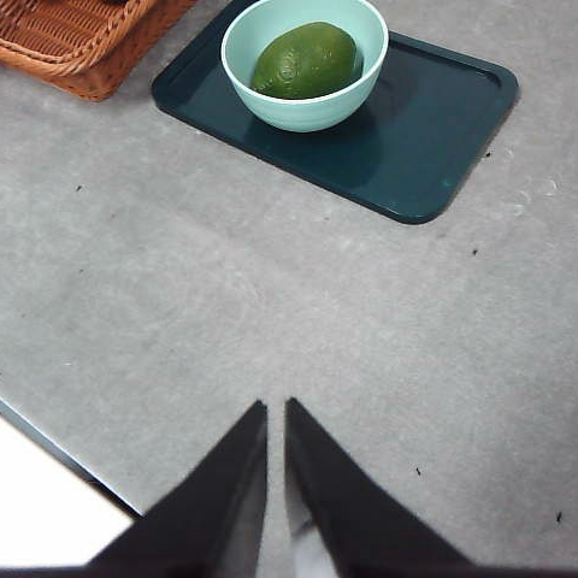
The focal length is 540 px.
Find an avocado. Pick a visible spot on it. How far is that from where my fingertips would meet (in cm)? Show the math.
Where the fingertips would meet: pixel (277, 417), depth ~ 12.3 cm
Avocado: pixel (305, 59), depth ~ 38.8 cm
Ahead = object depth - fingertip depth = 38.8 - 12.3 = 26.5 cm
Right of the fingertips ~ 2.2 cm
Down from the fingertips ~ -19.2 cm
Distance = sqrt(ahead**2 + right**2 + down**2) = sqrt(26.5**2 + 2.2**2 + (-19.2)**2) = 32.8 cm
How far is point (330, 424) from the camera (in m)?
0.324
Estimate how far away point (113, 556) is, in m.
0.068
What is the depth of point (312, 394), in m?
0.334
